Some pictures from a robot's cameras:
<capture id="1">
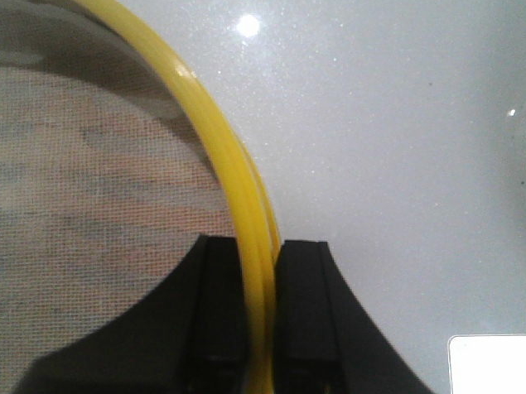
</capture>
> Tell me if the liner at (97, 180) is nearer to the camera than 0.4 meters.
yes
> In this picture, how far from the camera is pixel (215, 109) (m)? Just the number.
0.10
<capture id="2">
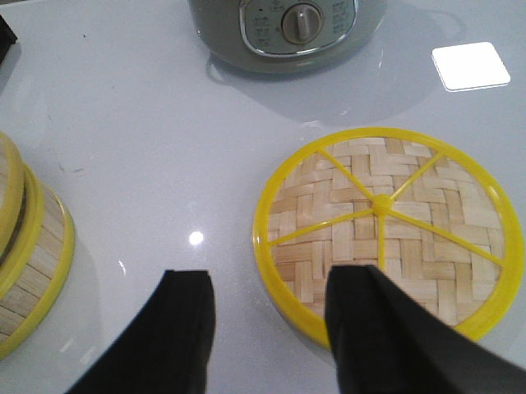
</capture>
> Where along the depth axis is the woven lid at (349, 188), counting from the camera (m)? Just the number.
0.35
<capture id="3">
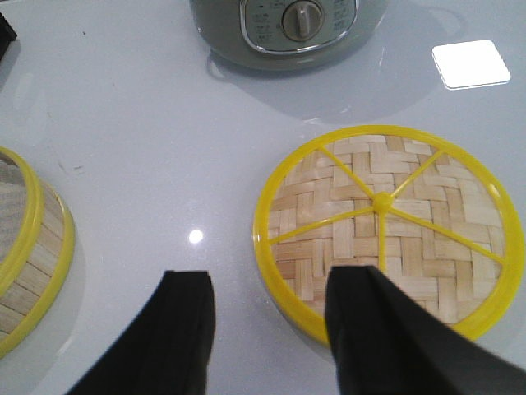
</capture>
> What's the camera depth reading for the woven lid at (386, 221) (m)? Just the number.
0.32
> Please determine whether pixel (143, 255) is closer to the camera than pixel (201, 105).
yes
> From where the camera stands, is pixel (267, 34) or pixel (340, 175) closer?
pixel (340, 175)
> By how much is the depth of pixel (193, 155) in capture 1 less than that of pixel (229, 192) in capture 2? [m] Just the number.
0.26
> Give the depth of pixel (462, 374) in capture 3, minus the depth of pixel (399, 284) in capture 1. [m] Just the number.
-0.09
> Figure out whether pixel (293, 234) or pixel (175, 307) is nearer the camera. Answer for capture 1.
pixel (175, 307)
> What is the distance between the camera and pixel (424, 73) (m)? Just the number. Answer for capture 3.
0.47
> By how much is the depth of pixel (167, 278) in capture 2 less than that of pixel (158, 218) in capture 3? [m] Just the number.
0.30
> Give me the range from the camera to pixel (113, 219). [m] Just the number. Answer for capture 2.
0.41
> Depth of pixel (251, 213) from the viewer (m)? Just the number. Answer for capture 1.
0.10
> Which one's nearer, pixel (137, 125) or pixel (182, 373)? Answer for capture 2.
pixel (182, 373)
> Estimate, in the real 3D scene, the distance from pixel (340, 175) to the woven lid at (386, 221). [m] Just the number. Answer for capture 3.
0.06
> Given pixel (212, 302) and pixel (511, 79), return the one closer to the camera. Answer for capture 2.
pixel (212, 302)
